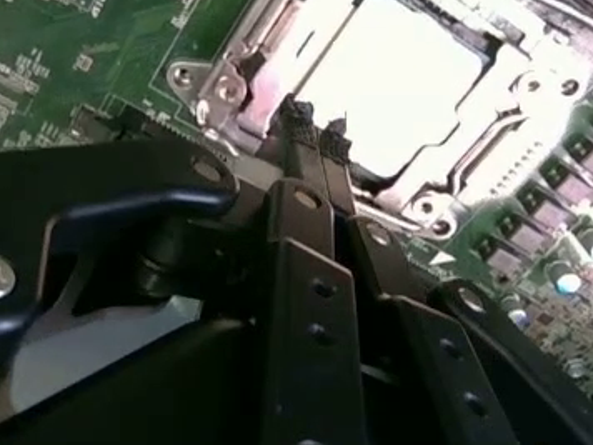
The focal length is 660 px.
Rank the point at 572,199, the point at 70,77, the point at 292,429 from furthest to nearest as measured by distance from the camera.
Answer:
the point at 572,199
the point at 70,77
the point at 292,429

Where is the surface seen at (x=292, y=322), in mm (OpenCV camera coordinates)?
(-1, 12, 83)

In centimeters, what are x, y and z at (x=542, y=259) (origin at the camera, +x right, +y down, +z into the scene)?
(8.0, 1.2, 22.4)

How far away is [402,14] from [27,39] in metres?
0.100

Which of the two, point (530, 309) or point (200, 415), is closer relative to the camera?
point (200, 415)

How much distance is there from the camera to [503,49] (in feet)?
0.581

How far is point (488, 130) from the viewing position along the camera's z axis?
191 mm

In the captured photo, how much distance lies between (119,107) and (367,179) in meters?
0.076

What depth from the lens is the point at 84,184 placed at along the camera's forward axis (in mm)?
92

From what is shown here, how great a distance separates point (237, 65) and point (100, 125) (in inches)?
1.64

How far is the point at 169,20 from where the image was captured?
17.4 centimetres

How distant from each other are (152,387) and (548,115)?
0.520ft

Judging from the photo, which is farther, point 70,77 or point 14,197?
point 70,77

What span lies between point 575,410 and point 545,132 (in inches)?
4.49

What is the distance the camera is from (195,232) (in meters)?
0.107

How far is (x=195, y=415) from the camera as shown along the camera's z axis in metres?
0.072

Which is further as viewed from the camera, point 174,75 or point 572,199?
point 572,199

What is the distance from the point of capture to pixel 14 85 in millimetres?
181

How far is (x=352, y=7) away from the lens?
0.168 m

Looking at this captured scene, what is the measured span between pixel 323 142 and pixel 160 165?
0.180ft

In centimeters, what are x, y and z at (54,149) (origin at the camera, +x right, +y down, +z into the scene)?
(-3.6, -1.1, 9.5)

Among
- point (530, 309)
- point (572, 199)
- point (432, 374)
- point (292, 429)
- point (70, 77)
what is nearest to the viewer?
point (292, 429)

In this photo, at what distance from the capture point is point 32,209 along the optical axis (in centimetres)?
8.3
